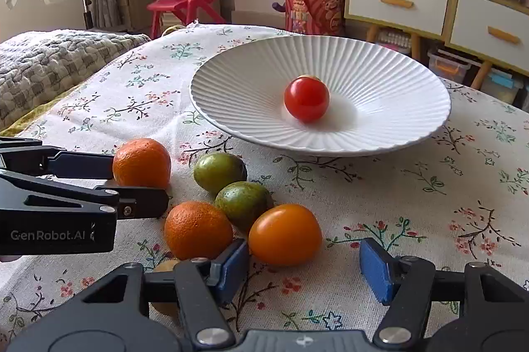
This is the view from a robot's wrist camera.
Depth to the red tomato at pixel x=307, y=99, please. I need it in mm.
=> It's 232mm away.
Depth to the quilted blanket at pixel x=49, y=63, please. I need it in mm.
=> It's 297mm away.
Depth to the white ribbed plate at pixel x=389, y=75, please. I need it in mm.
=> It's 278mm away.
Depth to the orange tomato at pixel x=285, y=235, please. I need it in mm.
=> It's 146mm away.
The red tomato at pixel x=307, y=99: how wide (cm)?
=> Probably around 3.7cm.
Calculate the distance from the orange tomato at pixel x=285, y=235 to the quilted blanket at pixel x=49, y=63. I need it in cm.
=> Around 41.8cm, point to point.
